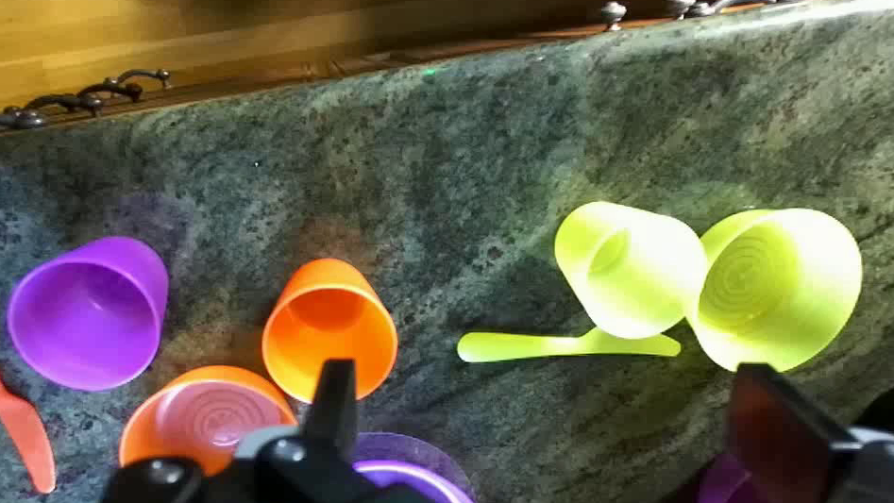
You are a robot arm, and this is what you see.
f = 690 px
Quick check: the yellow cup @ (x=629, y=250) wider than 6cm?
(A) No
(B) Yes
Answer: (B) Yes
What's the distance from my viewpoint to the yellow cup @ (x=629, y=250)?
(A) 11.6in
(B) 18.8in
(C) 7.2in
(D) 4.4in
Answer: (B) 18.8in
